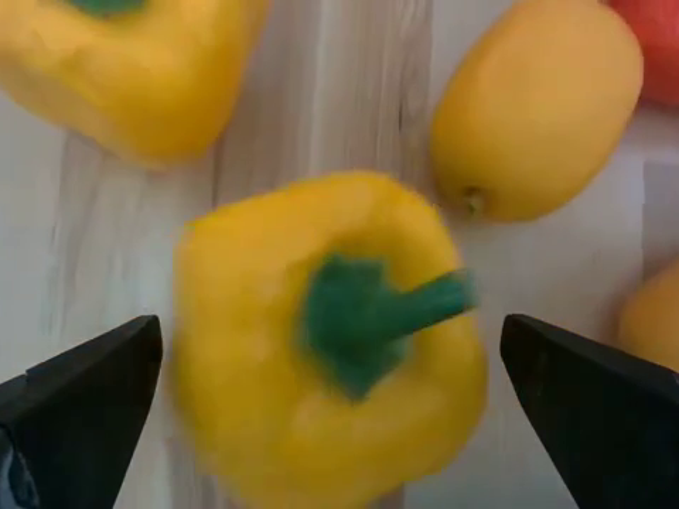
The yellow bell pepper at (328, 340) lies roughly fourteen millimetres from the fingertips.
